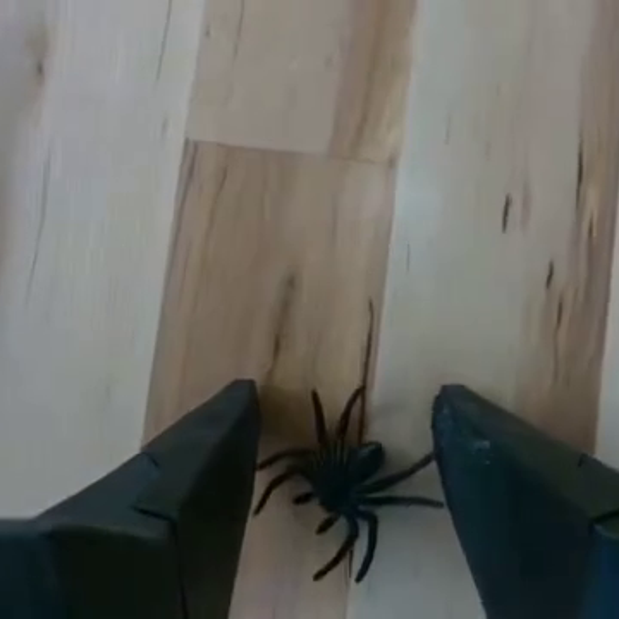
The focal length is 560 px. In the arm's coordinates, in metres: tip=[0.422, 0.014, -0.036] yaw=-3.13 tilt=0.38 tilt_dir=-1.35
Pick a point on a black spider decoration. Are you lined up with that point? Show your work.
Black spider decoration: at (343, 482)
Spot straight below the gripper: (354, 411)
Gap right in the image ≈ -0.002 m
Gap up in the image ≈ -0.009 m
Image right, in the arm's axes = (cos(yaw), sin(yaw)) = (cos(-3.13), sin(-3.13)) = (-1.000, -0.012)
Image up, in the arm's axes = (-sin(yaw), cos(yaw)) = (0.012, -1.000)
Move = gap right × image right + gap up × image up = -0.002 × (-1.000, -0.012) + (-0.009) × (0.012, -1.000) = (0.002, 0.009) m
Target = tip + move = (0.422, 0.014) + (0.002, 0.009) = (0.424, 0.023) m
Length of the move = √(0.002² + 0.009²) = 0.009 m
Lined up (within 0.02 m)? 0.009 < 0.02, so yes
